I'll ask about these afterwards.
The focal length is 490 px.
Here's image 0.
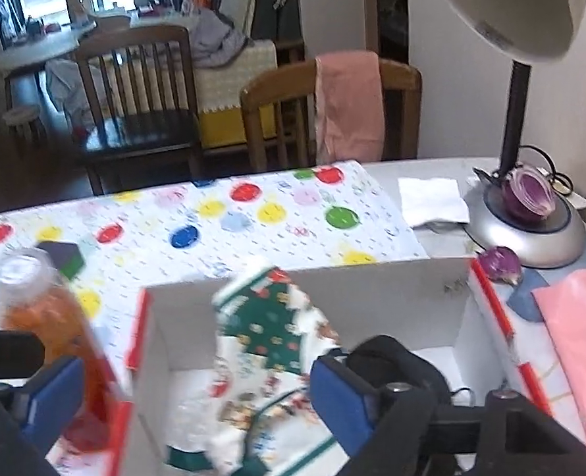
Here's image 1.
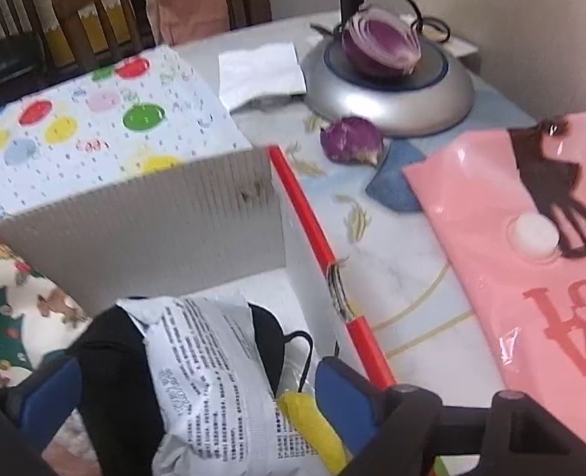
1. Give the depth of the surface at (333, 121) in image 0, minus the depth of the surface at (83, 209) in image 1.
900 millimeters
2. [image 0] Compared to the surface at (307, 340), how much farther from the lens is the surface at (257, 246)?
238 millimeters
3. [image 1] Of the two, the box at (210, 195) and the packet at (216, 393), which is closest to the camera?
The packet
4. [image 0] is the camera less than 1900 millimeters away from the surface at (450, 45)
Yes
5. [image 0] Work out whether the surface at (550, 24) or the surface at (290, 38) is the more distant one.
The surface at (290, 38)
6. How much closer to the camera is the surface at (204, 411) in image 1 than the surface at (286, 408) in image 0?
153 millimeters
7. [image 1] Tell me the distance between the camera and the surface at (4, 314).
219 millimeters
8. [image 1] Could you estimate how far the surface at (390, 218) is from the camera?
369 millimeters
